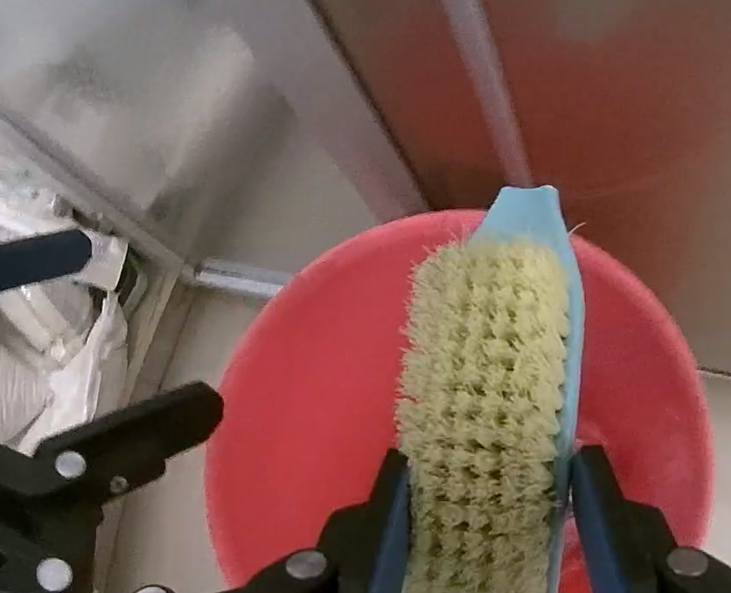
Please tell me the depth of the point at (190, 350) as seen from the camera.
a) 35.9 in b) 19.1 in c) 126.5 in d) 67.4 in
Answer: b
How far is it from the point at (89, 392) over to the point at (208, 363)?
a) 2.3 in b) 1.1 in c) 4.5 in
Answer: c
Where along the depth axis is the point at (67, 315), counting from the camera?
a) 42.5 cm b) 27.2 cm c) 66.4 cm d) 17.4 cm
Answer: a
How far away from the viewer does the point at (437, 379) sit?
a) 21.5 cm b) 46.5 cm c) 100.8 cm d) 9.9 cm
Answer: d
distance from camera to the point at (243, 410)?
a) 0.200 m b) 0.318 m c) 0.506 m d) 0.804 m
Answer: a
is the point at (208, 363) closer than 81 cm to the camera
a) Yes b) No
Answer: a
